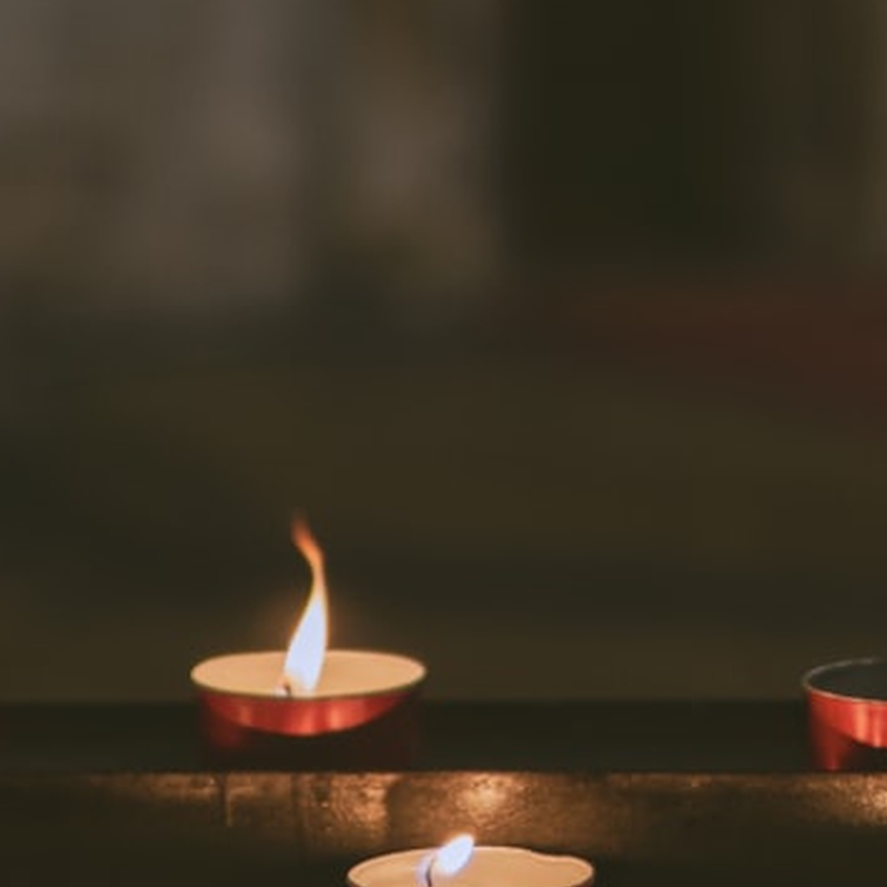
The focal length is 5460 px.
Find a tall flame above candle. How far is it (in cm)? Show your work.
Pixel: (309, 625)
Endpoints: (301, 517), (306, 697)
Size in the image = sqrt((306 - 301)^2 + (697 - 517)^2) = 180 px
True size ≈ 3.0 cm
Depth = focal length * true size / size in the image = 5460 * 3.0 / 180 = 91.0 cm
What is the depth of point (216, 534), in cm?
101.0
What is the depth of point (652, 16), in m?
0.979
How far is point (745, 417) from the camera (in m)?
0.985
